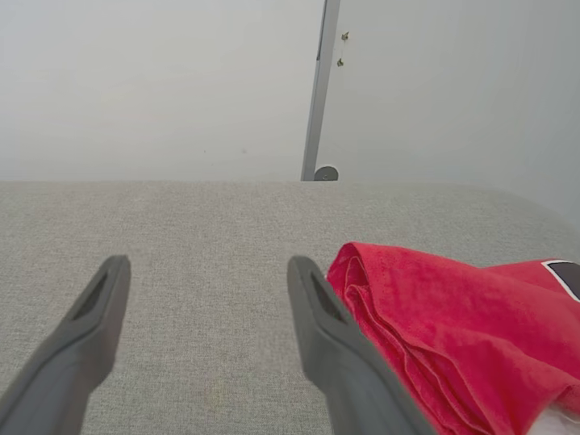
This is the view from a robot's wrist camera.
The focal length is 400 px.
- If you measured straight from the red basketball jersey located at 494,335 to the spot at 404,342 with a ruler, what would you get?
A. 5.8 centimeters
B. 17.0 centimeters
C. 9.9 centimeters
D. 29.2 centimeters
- A.
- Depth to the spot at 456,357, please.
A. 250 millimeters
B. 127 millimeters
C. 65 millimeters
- A.
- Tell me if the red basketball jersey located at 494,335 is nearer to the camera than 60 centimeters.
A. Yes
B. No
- A.
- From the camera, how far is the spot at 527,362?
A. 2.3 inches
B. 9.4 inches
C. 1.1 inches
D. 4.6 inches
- B.
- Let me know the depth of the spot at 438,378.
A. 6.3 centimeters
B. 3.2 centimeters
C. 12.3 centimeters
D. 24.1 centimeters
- D.
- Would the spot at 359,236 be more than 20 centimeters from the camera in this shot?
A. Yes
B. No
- A.
